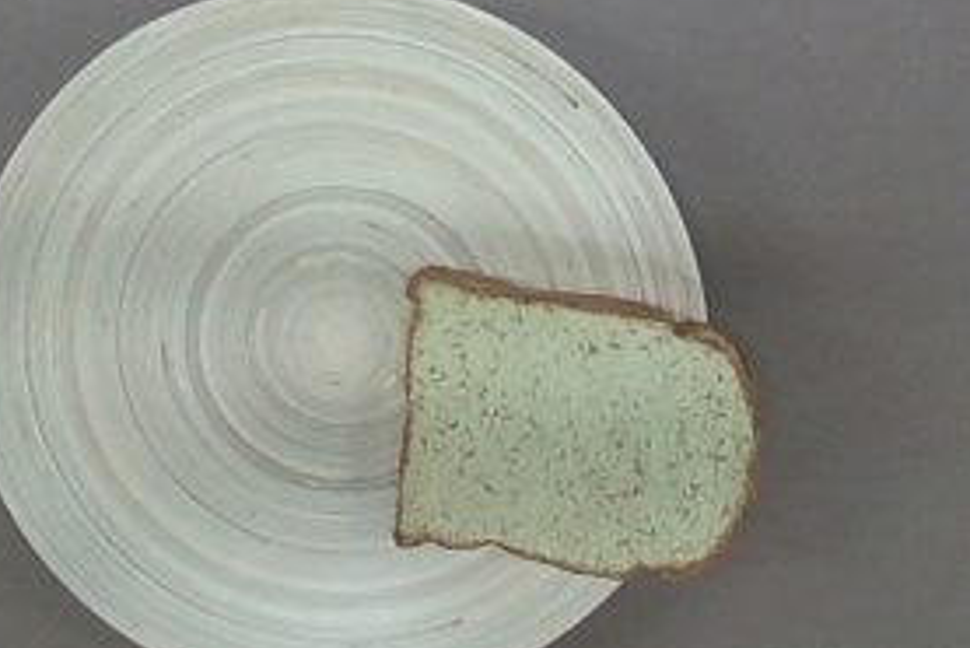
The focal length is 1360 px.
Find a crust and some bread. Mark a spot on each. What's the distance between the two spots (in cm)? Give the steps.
Crust: at (432, 274), depth ≈ 54.9 cm
Bread: at (579, 429), depth ≈ 53.2 cm
Offset in the image plane ≈ 8.3 cm
Depth offset = 54.9 − 53.2 = 1.7 cm
Straight-line distance = √(offset in the image plane² + depth offset²) = √(8.3² + 1.7²) = 8.5 cm
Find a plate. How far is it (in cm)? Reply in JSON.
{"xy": [215, 218], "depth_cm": 55.7}
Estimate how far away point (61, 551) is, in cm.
55.9
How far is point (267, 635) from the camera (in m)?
0.57
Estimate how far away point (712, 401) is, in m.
0.52
